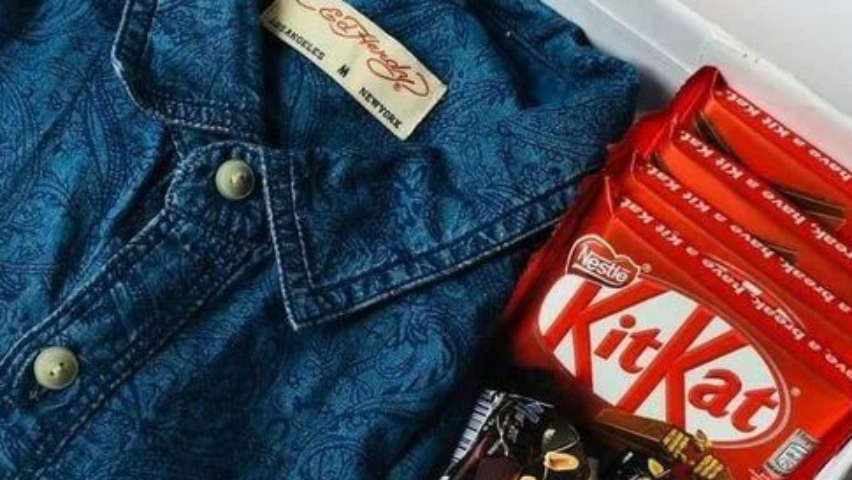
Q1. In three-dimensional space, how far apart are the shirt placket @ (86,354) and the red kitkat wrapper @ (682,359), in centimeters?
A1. 18.0

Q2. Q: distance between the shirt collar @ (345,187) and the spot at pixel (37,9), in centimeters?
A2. 12.4

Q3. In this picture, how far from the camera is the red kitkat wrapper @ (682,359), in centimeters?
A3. 65.1

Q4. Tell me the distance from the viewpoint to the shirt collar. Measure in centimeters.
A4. 67.9

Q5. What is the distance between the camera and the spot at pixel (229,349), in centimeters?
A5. 66.9

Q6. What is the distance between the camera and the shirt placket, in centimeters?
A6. 65.6

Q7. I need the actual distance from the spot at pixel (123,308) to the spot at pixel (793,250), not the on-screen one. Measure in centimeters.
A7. 20.3

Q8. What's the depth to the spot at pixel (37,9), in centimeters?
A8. 71.7

